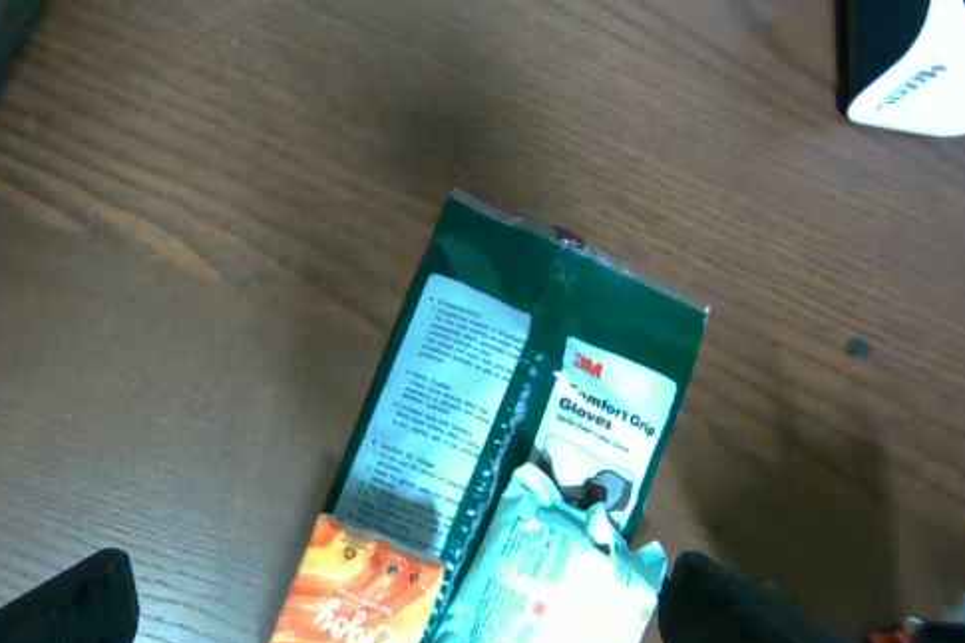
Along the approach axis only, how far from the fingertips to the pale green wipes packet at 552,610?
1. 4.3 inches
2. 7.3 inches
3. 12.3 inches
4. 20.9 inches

1.

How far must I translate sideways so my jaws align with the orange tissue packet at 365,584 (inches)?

0.4 inches left.

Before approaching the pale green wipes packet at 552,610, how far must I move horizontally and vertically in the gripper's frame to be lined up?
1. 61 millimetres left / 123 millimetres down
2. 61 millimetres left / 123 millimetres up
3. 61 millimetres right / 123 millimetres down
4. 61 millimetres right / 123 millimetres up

3.

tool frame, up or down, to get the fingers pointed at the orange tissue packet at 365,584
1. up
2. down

2.

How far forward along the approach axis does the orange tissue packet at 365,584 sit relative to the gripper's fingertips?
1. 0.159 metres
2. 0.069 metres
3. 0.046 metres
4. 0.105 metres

4.

